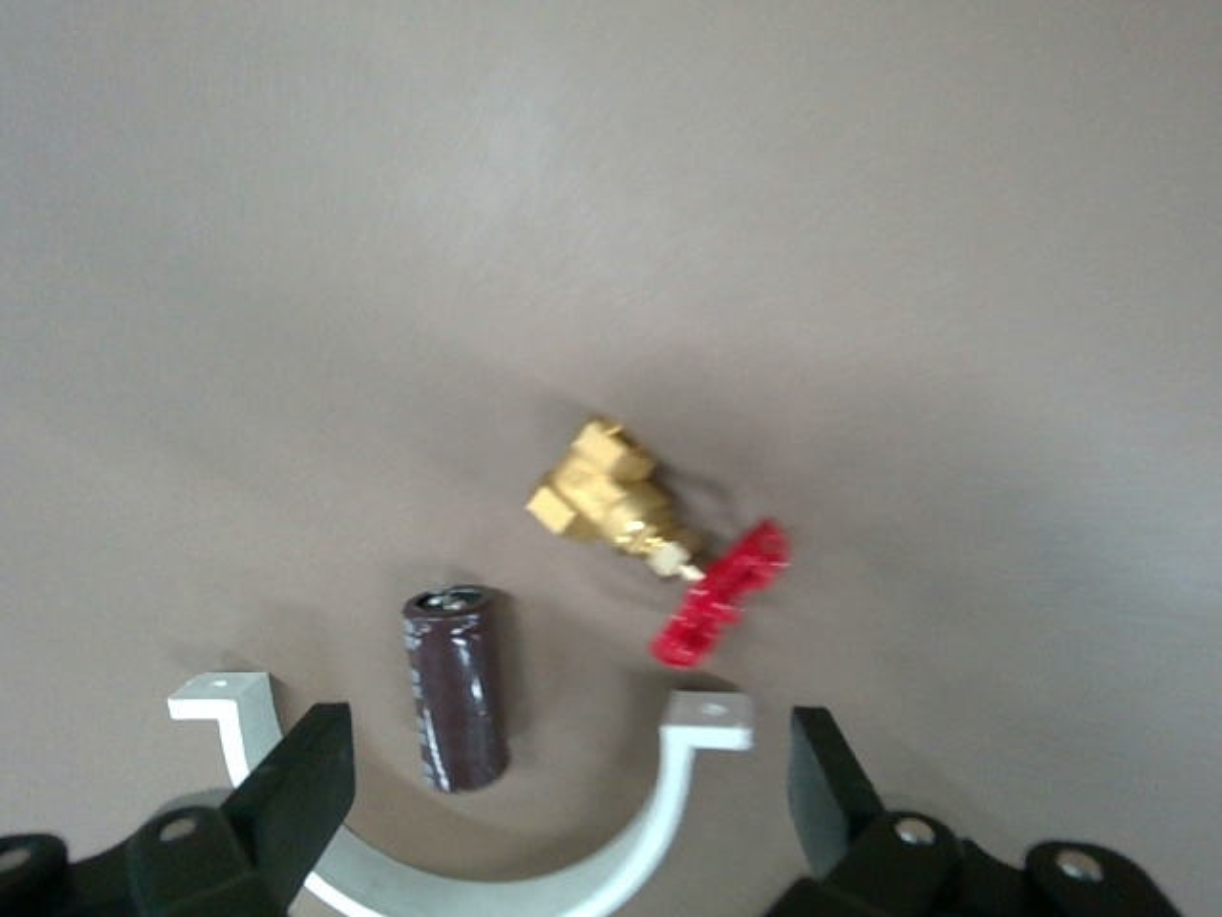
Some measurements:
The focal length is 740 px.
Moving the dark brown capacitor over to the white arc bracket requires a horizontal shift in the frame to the right.
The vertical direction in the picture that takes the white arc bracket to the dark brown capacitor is up.
